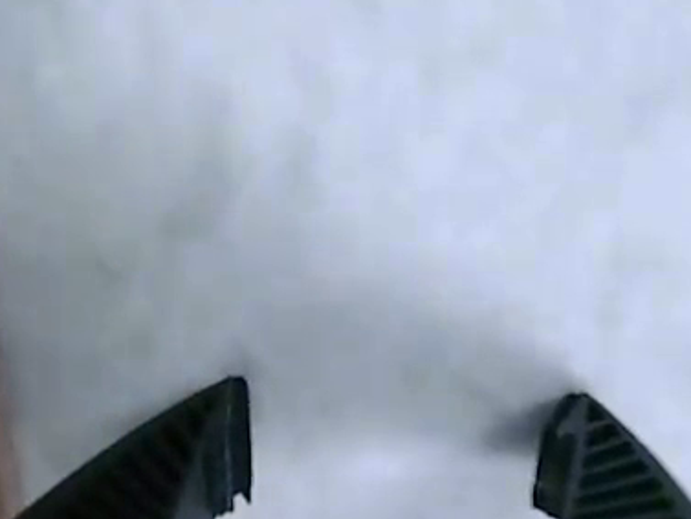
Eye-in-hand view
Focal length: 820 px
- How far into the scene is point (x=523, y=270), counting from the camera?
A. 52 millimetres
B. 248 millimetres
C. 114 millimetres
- C.
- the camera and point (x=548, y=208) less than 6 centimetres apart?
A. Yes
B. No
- B.
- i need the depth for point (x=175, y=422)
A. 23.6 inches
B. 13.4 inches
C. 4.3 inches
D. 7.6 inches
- C.
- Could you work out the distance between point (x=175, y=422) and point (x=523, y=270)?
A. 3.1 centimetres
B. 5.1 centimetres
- B.
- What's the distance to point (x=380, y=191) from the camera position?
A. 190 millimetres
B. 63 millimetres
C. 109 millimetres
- C.
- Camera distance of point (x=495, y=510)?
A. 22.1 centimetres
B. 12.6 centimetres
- B.
